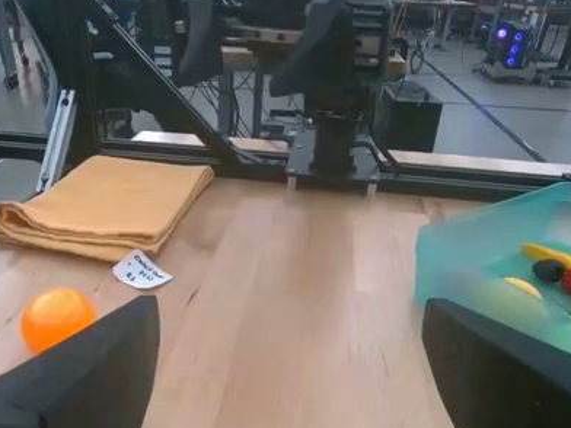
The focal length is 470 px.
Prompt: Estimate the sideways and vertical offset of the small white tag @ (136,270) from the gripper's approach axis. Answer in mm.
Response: Left: 116 mm, then down: 120 mm.

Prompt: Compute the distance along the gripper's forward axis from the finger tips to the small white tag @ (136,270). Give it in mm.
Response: 318 mm.

